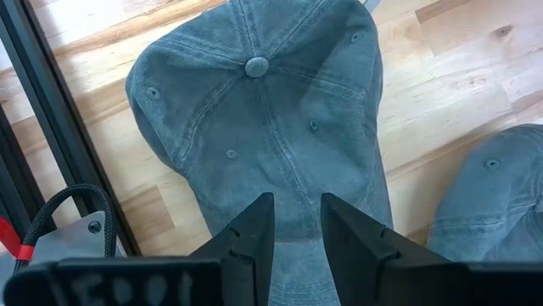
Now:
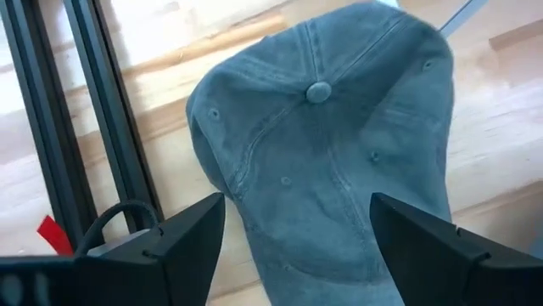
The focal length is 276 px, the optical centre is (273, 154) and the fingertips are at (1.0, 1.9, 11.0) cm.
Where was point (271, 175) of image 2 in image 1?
[217, 149]
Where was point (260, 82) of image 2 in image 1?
[197, 59]
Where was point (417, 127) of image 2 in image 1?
[346, 96]
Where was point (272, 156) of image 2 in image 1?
[218, 131]
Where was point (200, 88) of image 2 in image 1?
[136, 68]
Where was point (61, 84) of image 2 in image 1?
out of view
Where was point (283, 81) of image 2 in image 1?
[220, 57]
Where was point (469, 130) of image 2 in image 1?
[399, 97]
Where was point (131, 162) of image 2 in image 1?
[74, 146]
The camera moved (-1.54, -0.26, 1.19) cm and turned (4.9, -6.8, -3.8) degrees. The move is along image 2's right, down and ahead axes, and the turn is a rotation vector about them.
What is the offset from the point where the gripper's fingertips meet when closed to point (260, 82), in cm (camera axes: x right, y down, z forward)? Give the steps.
Match in image 1: (197, 59)
Lens distortion: small
Without the rotation = (197, 59) rotated by (-4.9, 6.8, 3.8) degrees = (238, 83)
Shift in x = 238 - 260 = -22 px
Pixels from centre = 238 - 273 = -35 px
Depth = (focal length · move right - pixels from centre · move ahead) / shift = (276 · (-1.54) - (-35) · 1.19) / (-22) = (-425.04 - (-41.65)) / (-22) = -383.39 / (-22) = 17.4 cm
Right of the camera = (x - centre x) · depth / focal length = (260 - 273) · 17.4 / 276 = -0.8 cm
Down from the camera = (y - centre y) · depth / focal length = (82 - 154) · 17.4 / 276 = -4.5 cm
From the fingertips = (right, down, depth) - fingertips = (-0.8, -4.5, 17.4) - (1.0, 1.9, 11.0) = (-1.8, -6.4, 6.4) cm
Between the fingers? no
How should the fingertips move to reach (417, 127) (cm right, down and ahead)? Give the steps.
Match in image 1: (346, 96)
Lens distortion: small
Without the rotation = (346, 96) rotated by (-4.9, 6.8, 3.8) degrees = (384, 125)
Shift in x = 384 - 417 = -33 px
Pixels from centre = 384 - 273 = 111 px
Depth = (focal length · move right - pixels from centre · move ahead) / shift = (276 · (-1.54) - 111 · 1.19) / (-33) = (-425.04 - 132.09) / (-33) = -557.13 / (-33) = 16.9 cm
Right of the camera = (x - centre x) · depth / focal length = (417 - 273) · 16.9 / 276 = 8.8 cm
Down from the camera = (y - centre y) · depth / focal length = (127 - 154) · 16.9 / 276 = -1.7 cm
From the fingertips = (right, down, depth) - fingertips = (8.8, -1.7, 16.9) - (1.0, 1.9, 11.0) = (7.8, -3.6, 5.9) cm
Between the fingers? no
